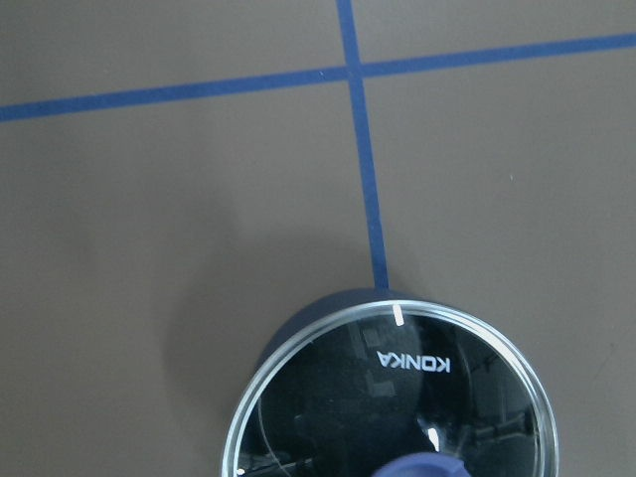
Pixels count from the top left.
The spot at pixel (500,143) has a depth from the camera of 0.33 m.
For the spot at pixel (424,303) versus the spot at pixel (216,345), the deeper object is the spot at pixel (216,345).
The spot at pixel (610,421) and the spot at pixel (424,303) sit about 0.22 m from each other.
The spot at pixel (610,421) has a depth from the camera of 0.34 m.
